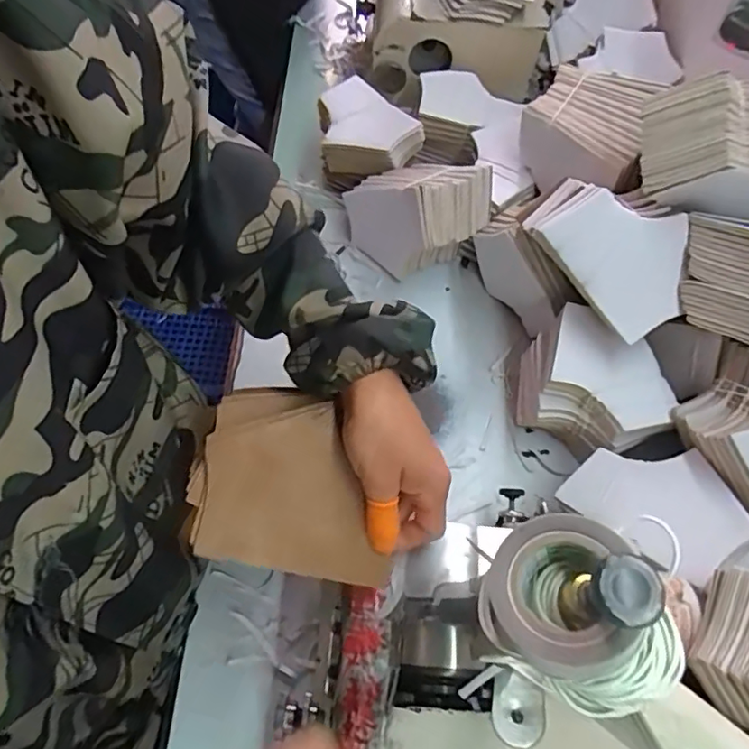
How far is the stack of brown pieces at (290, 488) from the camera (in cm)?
36.9
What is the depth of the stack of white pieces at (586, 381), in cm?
56.2
